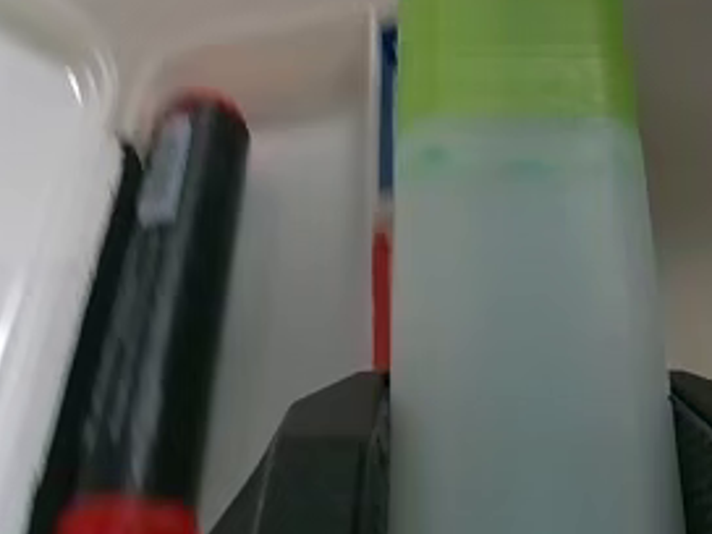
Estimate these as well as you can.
Query: How far off is pixel (459, 19) from whoever took this picture? [meters]
Result: 0.110 meters
Query: how far is pixel (498, 315) from pixel (184, 341) in real life
[meters]
Result: 0.085 meters
Query: camera to pixel (498, 315) distance pls
[meters]
Result: 0.091 meters
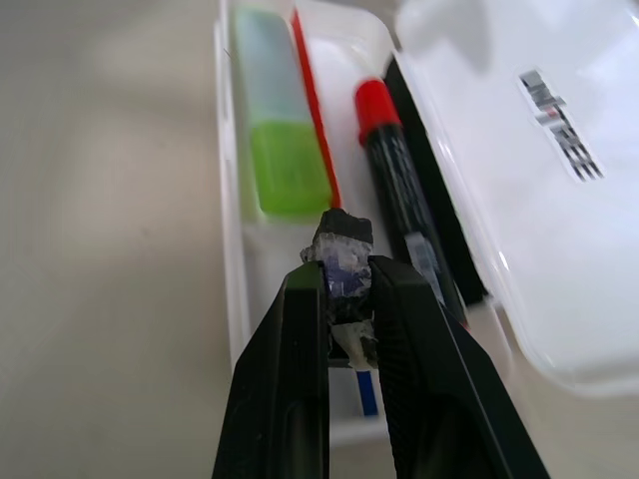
Query: How far off is pixel (29, 244) from whoever took this picture? [meters]
Result: 0.124 meters
Query: how far is pixel (407, 238) from pixel (29, 244) in real life
[meters]
Result: 0.131 meters
Query: camera to pixel (291, 114) distance pls
[meters]
Result: 0.170 meters
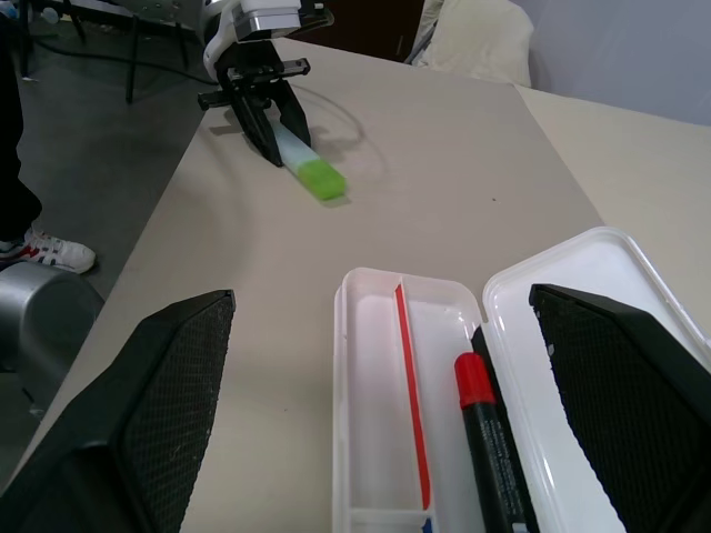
Query: How far off is pixel (259, 208) from whoever took this picture? [meters]
Result: 0.342 meters
Query: how far is pixel (357, 106) from pixel (472, 290) in real life
[meters]
Result: 0.290 meters
Query: camera to pixel (36, 299) distance pls
[meters]
Result: 0.324 meters
